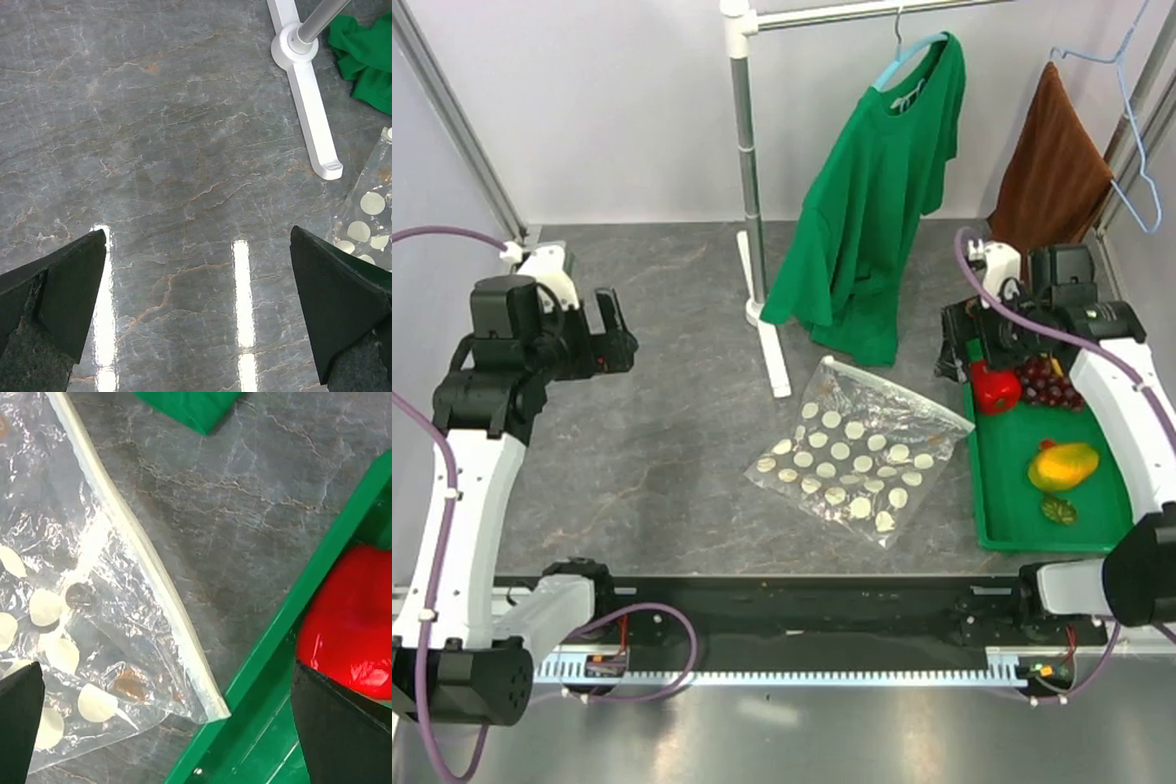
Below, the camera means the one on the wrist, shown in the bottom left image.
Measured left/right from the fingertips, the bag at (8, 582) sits 11.7 centimeters left.
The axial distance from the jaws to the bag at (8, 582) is 14.6 centimeters.
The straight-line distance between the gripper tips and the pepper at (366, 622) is 14.2 centimeters.
